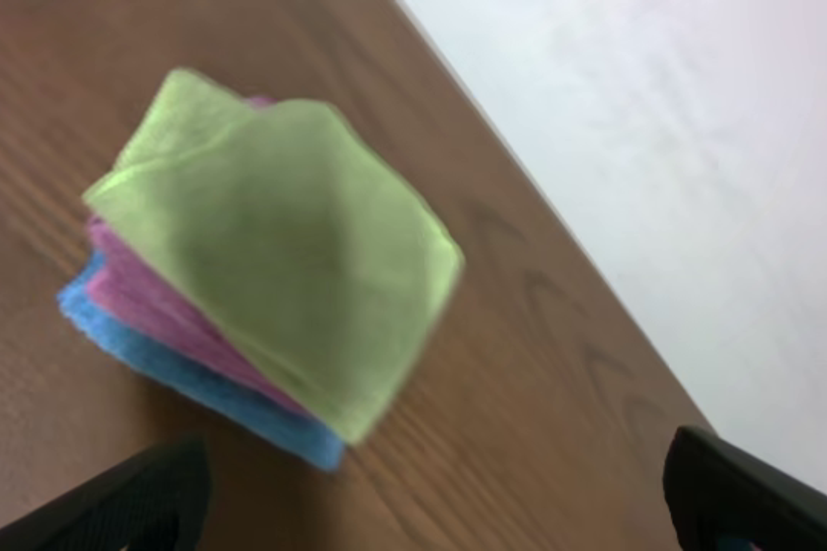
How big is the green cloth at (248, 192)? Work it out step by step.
Real size ≈ 17.2 cm
Opposite edges: (154, 102), (417, 356)
Size in pixels = √((417 − 154)² + (356 − 102)²) = 366 px
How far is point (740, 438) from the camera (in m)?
0.70
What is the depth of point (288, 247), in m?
0.22
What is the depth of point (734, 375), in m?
0.62
